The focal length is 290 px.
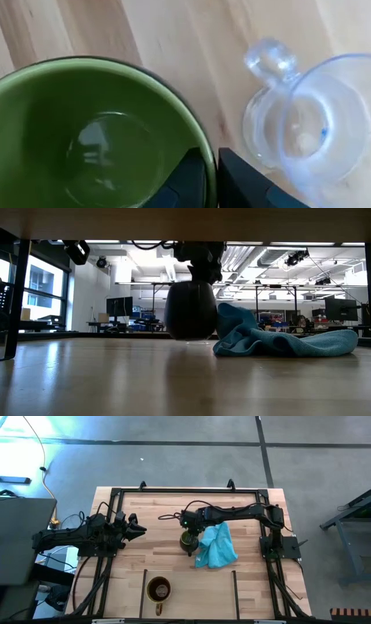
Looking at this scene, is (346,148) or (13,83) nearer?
(13,83)

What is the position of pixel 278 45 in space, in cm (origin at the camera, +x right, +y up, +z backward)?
(6.8, 4.3, -21.4)

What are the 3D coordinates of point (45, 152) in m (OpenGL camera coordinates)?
(-0.063, -0.022, -0.128)

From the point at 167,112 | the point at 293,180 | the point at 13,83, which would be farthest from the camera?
the point at 293,180

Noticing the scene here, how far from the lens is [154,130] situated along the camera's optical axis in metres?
0.136

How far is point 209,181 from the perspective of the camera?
86mm

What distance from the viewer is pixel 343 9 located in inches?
8.54

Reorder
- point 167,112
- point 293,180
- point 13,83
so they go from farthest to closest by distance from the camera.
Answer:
point 293,180
point 167,112
point 13,83

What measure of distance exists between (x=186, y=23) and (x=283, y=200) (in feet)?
0.559

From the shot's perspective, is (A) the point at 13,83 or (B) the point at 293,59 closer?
(A) the point at 13,83

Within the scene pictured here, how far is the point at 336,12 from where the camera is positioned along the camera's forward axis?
8.53 inches

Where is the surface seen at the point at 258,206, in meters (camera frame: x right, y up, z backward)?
(0.016, -0.023, -0.063)

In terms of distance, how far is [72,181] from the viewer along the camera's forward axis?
0.451 feet

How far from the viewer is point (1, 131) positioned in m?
0.103

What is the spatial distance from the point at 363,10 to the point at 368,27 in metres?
0.013

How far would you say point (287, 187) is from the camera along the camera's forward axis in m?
0.211

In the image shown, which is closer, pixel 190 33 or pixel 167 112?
pixel 167 112

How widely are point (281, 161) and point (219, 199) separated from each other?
13.7 centimetres

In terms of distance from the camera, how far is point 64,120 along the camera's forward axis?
12.9 cm

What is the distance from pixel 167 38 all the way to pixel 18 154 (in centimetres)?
13.1

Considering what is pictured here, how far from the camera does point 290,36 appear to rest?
215 millimetres

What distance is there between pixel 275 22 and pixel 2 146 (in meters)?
0.188
